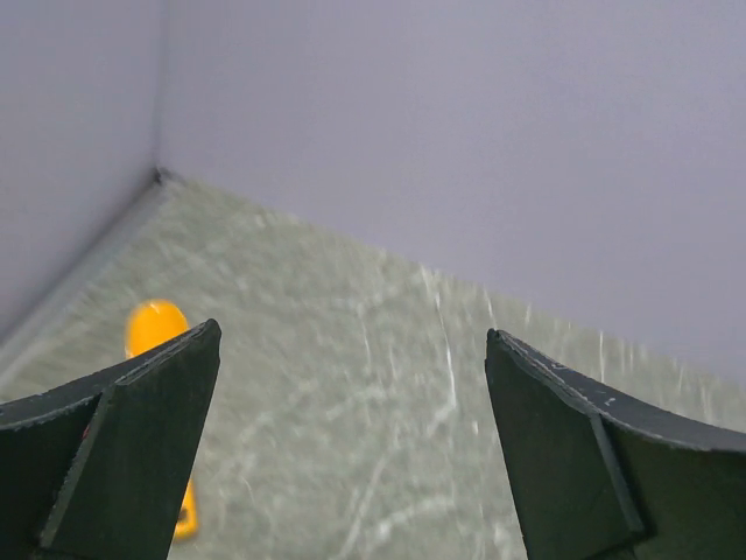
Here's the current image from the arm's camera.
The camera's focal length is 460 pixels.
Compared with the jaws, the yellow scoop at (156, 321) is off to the left.
